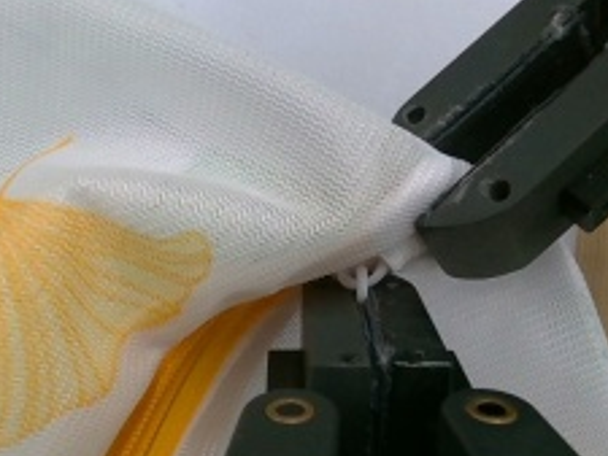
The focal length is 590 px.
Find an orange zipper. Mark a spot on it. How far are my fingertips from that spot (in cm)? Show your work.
Where the fingertips would meet: at (346, 320), depth: about 11.2 cm
Orange zipper: at (168, 406), depth: about 11.7 cm
Forward = object depth - fingertip depth = 11.7 - 11.2 = 0.5 cm
Right of the fingertips: about -3.5 cm
Down from the fingertips: about 1.7 cm
Distance = sqrt(forward^2 + right^2 + down^2) = sqrt(0.5^2 + (-3.5)^2 + 1.7^2) = 3.9 cm
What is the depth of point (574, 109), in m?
0.123
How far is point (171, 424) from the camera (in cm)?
11.5
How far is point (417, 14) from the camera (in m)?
0.240
